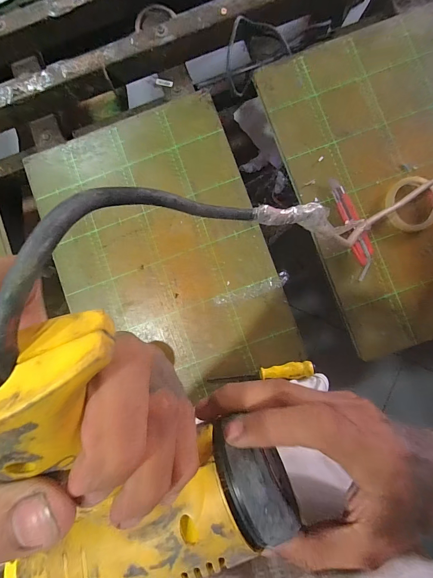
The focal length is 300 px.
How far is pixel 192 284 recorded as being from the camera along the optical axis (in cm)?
57.6

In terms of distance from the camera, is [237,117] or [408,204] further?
[237,117]

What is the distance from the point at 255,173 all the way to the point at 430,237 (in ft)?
2.633

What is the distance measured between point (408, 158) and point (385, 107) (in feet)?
0.363

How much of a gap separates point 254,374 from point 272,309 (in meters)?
0.123

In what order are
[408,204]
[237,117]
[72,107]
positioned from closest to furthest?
[408,204] < [72,107] < [237,117]

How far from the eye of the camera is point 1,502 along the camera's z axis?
0.089 metres

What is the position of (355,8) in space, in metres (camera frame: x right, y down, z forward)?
(0.271, -0.546, 0.582)

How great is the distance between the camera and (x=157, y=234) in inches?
23.02

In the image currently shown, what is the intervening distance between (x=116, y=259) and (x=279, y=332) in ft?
1.133

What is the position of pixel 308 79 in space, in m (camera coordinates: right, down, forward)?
(0.182, -0.412, 0.588)

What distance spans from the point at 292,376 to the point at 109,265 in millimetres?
403

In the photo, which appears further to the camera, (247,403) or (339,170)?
(339,170)

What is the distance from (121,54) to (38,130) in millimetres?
236

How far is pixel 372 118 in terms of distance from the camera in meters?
0.580

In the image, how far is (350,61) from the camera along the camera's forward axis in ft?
1.940

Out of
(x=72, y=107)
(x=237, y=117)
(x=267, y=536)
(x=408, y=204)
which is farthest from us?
(x=237, y=117)

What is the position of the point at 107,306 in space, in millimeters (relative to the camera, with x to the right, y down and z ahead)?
(-210, 34, 576)

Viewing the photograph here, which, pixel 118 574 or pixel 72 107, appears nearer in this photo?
pixel 118 574

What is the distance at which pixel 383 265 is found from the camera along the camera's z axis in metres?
0.556

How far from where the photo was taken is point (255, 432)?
0.148 m

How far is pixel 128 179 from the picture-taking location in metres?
0.587

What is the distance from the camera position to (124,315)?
0.576 metres
